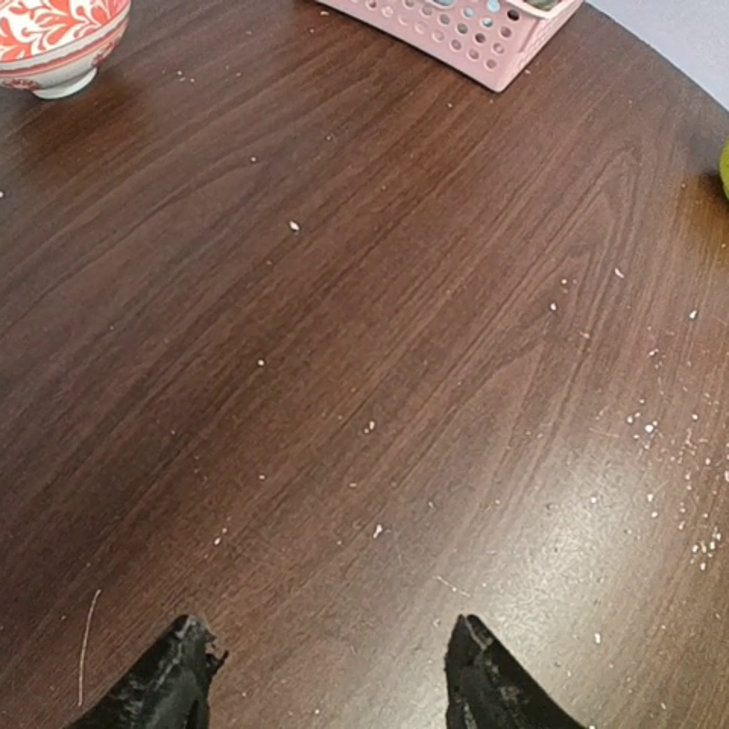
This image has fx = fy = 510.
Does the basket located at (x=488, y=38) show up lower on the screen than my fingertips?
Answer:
no
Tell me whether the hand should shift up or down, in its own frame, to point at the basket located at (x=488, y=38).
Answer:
up
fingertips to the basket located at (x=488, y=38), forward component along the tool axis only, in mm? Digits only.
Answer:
295
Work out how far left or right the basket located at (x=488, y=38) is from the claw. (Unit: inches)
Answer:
4.4 to the right
